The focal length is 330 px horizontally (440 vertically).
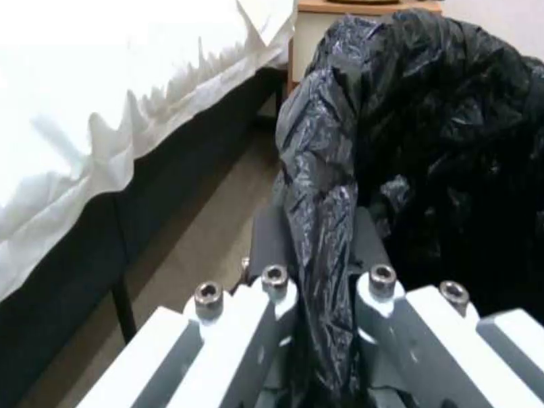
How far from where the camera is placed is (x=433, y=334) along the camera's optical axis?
0.069 meters

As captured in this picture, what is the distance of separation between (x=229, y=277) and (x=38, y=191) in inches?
21.53

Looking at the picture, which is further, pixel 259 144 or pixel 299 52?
pixel 259 144

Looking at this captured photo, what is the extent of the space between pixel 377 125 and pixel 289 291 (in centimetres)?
8.0

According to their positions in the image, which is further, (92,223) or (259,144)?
(259,144)

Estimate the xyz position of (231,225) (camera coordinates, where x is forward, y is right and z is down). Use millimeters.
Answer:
(971, -117, 47)

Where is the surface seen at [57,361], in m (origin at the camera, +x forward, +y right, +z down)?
(0.650, -0.425, 0.234)

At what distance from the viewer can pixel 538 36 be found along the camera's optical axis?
1.052 m

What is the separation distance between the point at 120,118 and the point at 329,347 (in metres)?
0.370

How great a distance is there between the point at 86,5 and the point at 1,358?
0.297 metres

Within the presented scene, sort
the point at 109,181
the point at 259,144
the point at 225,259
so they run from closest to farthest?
the point at 109,181 → the point at 225,259 → the point at 259,144

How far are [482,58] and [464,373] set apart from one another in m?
0.135

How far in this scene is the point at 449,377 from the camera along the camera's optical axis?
0.215 ft

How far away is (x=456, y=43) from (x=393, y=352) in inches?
4.66

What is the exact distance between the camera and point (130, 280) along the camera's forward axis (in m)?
0.815

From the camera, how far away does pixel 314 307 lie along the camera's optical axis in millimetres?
90

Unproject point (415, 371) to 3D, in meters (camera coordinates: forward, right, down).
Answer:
(0.077, 0.034, 0.030)

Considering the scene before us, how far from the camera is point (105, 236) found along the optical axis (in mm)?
475

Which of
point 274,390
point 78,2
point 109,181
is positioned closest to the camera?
point 274,390

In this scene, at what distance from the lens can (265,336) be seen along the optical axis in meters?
0.083

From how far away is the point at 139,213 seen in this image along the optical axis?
54.9cm

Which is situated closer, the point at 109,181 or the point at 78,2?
the point at 78,2

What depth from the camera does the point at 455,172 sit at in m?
0.177
